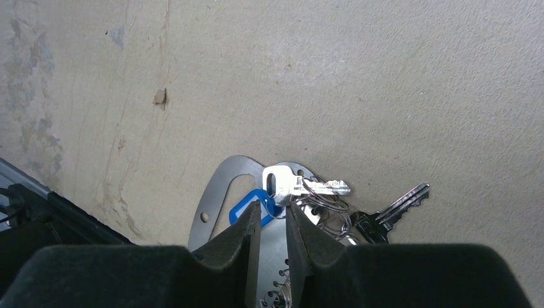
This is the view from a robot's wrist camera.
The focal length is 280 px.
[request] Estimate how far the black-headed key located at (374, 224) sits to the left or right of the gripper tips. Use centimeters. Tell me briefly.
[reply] Close to 5.5 cm to the right.
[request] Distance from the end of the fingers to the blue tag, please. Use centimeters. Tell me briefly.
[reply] About 2.8 cm straight-line.
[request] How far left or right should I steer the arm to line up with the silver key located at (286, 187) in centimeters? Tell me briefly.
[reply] Should be 0.7 cm to the right.
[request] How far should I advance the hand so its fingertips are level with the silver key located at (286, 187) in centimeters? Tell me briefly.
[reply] About 1.6 cm along the axis.
